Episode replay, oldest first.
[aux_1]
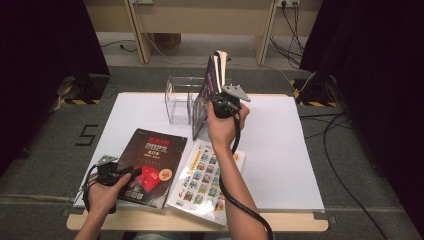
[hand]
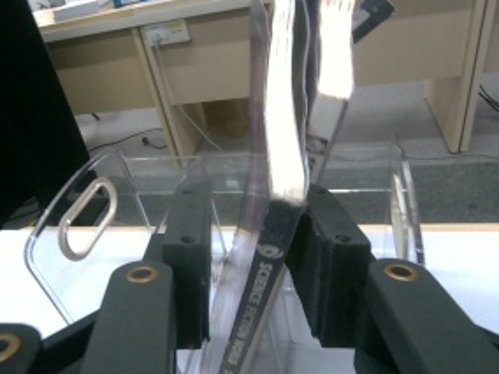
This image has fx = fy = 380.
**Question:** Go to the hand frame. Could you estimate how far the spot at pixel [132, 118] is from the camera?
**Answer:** 2.4 m.

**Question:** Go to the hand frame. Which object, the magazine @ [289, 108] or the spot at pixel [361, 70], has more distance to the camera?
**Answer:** The spot at pixel [361, 70].

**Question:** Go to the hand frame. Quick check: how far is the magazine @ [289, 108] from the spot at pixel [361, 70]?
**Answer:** 1.5 m.

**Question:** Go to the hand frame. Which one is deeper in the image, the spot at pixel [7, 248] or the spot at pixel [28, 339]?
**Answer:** The spot at pixel [7, 248].

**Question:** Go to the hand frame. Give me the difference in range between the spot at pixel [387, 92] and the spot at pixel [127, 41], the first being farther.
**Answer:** 0.7 m.

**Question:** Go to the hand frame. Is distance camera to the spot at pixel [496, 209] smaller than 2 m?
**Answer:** Yep.

